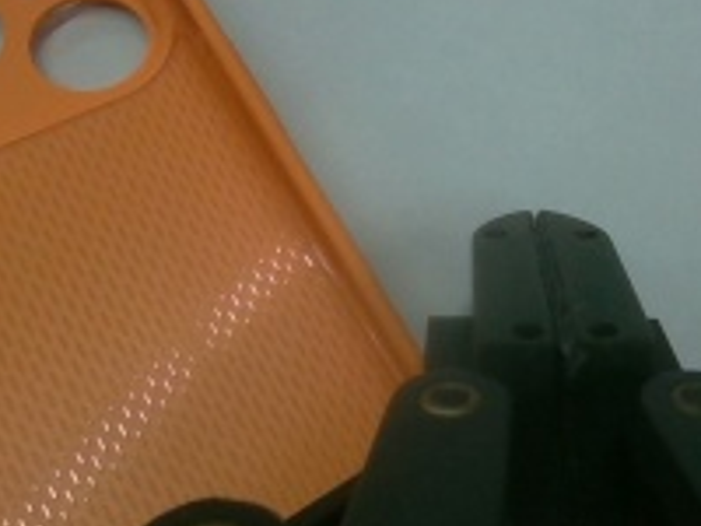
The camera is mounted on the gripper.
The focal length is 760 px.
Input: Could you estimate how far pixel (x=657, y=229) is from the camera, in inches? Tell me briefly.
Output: Estimated at 4.6 in.
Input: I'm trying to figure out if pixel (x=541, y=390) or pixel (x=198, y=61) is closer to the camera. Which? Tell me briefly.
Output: Pixel (x=541, y=390) is closer.
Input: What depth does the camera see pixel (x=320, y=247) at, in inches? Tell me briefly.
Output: Approximately 4.0 in.
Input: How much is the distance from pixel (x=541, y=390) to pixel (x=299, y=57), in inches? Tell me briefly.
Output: Roughly 3.1 in.
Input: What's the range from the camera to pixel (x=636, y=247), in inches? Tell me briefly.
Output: About 4.6 in.
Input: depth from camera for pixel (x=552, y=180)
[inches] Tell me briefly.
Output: Pixel (x=552, y=180) sits about 4.7 in away.
